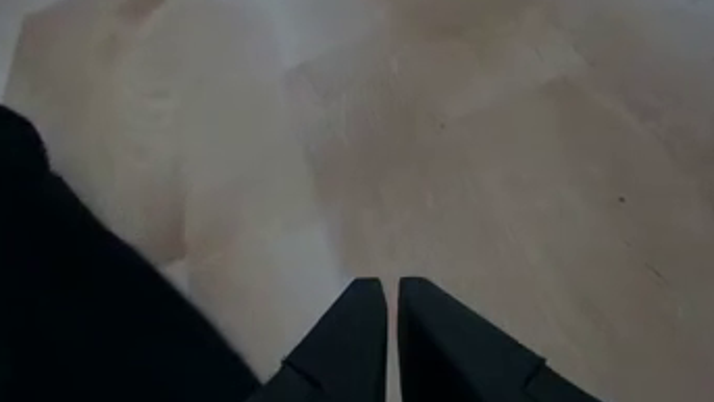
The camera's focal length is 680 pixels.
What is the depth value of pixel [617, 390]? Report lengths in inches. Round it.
5in

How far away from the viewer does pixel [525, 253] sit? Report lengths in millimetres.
165mm

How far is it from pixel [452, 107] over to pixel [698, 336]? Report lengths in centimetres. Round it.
9cm

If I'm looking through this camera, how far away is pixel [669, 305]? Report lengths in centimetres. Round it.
15cm

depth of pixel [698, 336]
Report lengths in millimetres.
140mm

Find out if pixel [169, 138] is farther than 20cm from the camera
Yes

